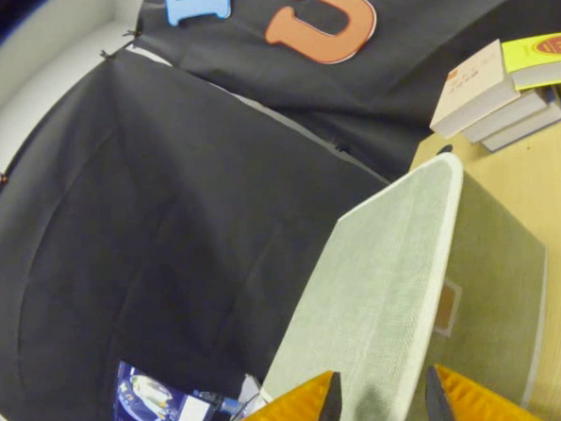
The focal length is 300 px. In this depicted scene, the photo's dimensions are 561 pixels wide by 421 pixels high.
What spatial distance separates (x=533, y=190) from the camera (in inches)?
12.38

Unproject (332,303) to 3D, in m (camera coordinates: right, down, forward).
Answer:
(0.043, 0.094, 0.255)

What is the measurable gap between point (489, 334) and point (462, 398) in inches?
4.41

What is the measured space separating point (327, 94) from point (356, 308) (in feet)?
2.680

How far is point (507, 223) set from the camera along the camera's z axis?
0.213 m

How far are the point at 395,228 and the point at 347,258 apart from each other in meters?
0.071

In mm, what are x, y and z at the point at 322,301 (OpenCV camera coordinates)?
(38, 100, 278)

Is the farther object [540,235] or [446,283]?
[540,235]

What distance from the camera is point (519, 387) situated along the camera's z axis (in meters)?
0.154

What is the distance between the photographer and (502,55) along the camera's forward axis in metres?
0.360

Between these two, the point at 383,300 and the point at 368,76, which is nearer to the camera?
the point at 383,300

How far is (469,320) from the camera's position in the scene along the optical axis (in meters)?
0.158

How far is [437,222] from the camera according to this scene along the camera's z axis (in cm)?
18.3

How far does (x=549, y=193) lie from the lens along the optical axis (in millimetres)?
278

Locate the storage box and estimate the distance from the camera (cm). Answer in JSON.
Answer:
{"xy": [495, 289], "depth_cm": 17.8}

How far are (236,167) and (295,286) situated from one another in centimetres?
49.1

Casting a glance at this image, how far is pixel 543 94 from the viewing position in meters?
0.297

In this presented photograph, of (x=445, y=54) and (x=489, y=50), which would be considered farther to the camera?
(x=445, y=54)
